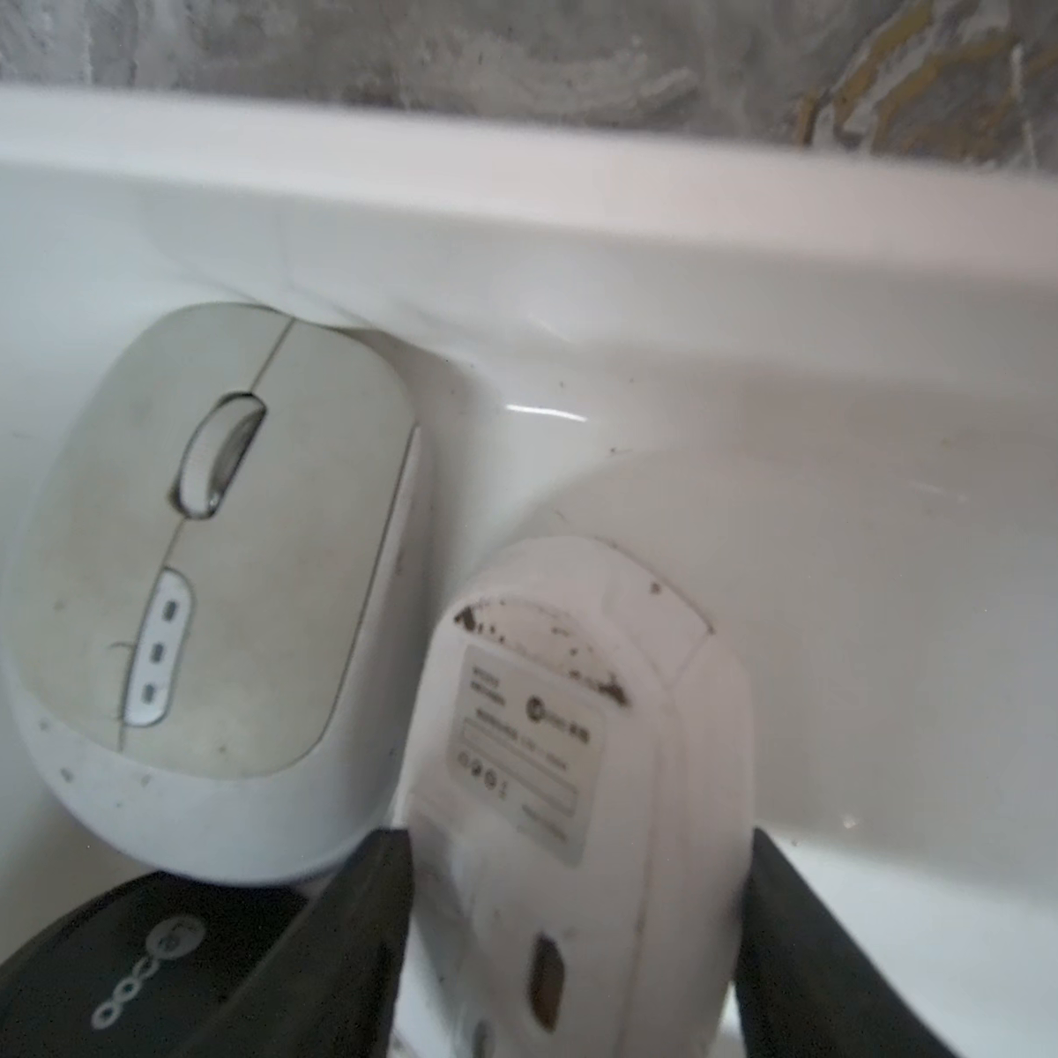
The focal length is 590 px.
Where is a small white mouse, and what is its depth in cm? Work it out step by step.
Location: (213, 622)
Endpoints: (161, 867), (277, 314)
Apparent size = sqrt((277 - 161)**2 + (867 - 314)**2) = 565 px
True size ~ 8.7 cm
Depth = focal length * true size / apparent size = 590 * 8.7 / 565 = 9.1 cm
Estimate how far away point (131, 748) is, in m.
0.092
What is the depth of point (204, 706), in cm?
8.9
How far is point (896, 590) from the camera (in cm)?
10.1
